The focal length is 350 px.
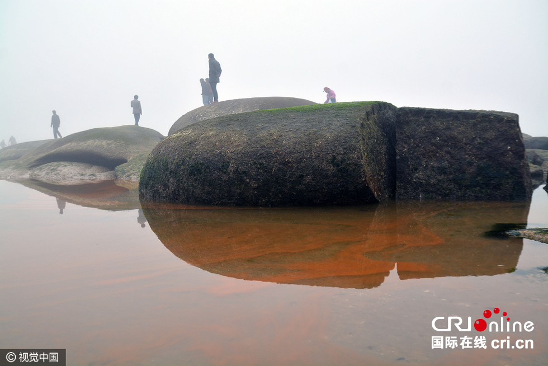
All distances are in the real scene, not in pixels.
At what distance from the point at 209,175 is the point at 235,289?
2557 mm

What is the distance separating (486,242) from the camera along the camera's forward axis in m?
2.30

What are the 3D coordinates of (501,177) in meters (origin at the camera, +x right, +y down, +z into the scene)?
(2.71, -0.07, 4.12)

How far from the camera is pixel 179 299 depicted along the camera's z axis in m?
1.56

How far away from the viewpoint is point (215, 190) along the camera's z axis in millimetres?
4066

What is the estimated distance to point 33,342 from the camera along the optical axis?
1.27m

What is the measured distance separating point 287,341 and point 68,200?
4.96 meters

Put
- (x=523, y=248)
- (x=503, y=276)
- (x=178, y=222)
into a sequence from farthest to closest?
1. (x=178, y=222)
2. (x=523, y=248)
3. (x=503, y=276)

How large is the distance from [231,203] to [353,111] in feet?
5.86

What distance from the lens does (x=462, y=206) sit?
365cm

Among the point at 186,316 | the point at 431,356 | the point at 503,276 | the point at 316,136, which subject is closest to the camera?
the point at 431,356

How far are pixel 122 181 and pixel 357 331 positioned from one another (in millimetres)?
8046

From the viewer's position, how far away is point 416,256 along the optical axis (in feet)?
6.73

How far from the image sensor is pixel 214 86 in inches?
470

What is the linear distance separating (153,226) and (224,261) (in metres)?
1.30

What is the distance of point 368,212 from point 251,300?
2170mm

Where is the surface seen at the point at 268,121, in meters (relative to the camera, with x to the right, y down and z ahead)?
(-0.07, -0.77, 4.30)

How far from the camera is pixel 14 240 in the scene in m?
2.66

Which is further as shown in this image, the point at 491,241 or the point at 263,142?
the point at 263,142

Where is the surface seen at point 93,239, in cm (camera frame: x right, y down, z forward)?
(-140, 43, 267)

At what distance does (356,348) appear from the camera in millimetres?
1178

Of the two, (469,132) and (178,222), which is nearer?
(178,222)
